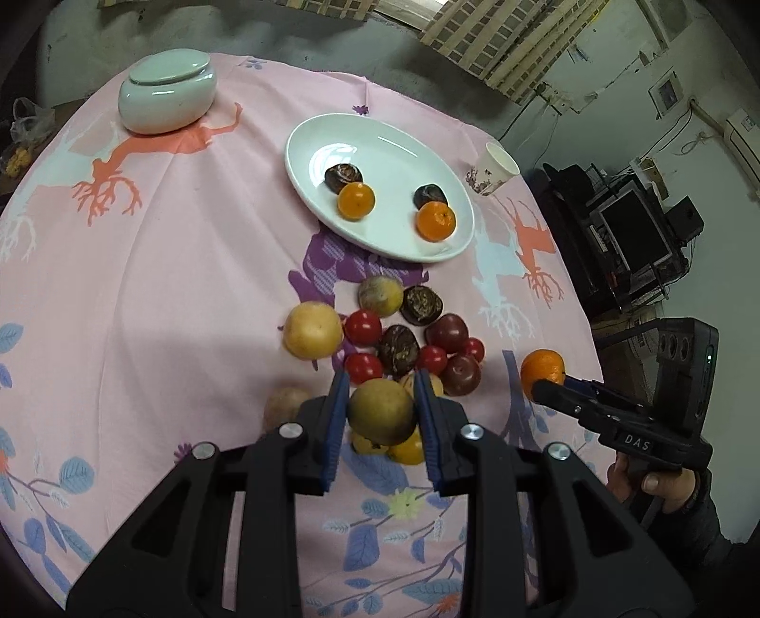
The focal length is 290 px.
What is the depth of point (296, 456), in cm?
6.9
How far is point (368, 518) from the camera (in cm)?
18.7
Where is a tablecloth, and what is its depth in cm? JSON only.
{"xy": [190, 295], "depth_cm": 19.8}
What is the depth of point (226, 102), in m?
0.288
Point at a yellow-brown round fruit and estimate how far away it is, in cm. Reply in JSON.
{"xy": [381, 411], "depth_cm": 10.1}
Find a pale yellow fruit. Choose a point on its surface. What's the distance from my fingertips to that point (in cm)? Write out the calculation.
Where the fingertips would meet: at (379, 379), depth: about 13.1 cm
Pale yellow fruit: at (312, 329), depth: about 20.8 cm
Forward = object depth - fingertip depth = 20.8 - 13.1 = 7.7 cm
Right of the fingertips: about -4.9 cm
Down from the fingertips: about -1.5 cm
Total distance = sqrt(forward^2 + right^2 + down^2) = sqrt(7.7^2 + (-4.9)^2 + (-1.5)^2) = 9.2 cm
